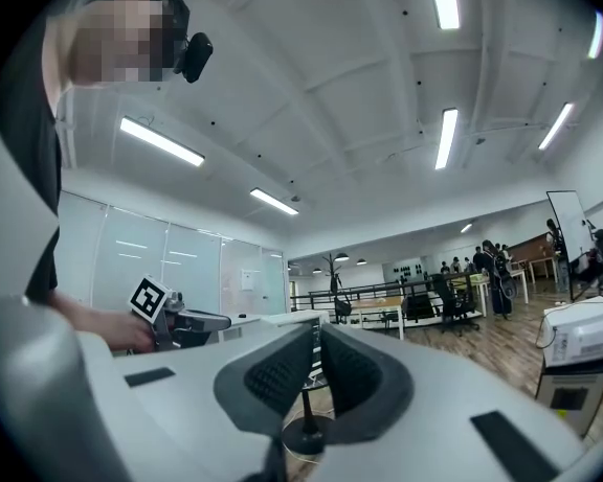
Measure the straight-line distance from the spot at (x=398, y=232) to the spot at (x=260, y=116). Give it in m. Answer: Estimated: 3.66 meters.
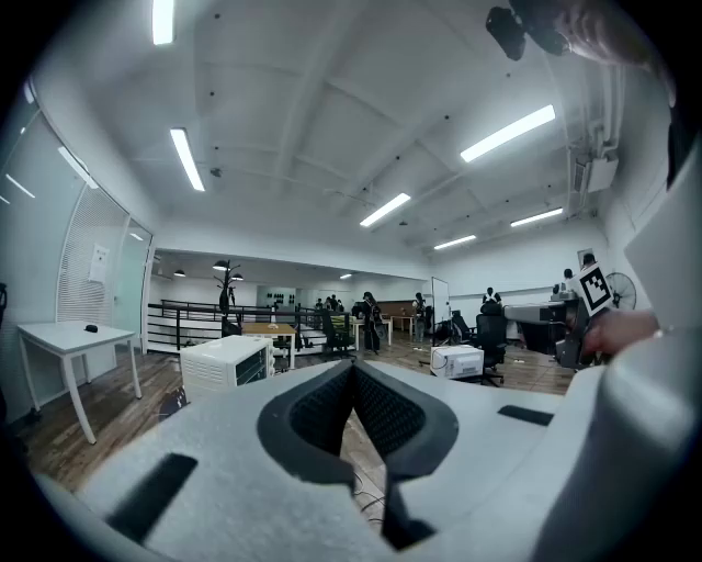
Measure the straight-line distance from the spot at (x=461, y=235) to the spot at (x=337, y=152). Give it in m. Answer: Estimated: 4.17 meters.
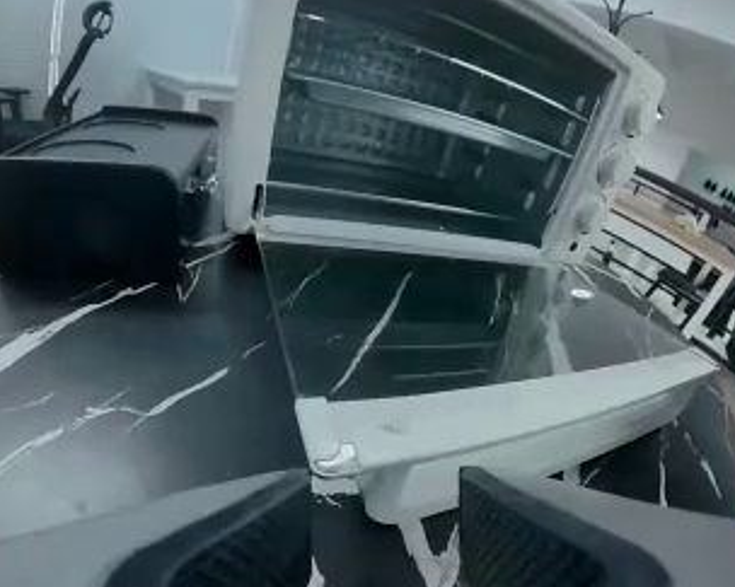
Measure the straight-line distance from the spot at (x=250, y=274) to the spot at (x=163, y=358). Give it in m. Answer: Estimated: 0.11 meters.
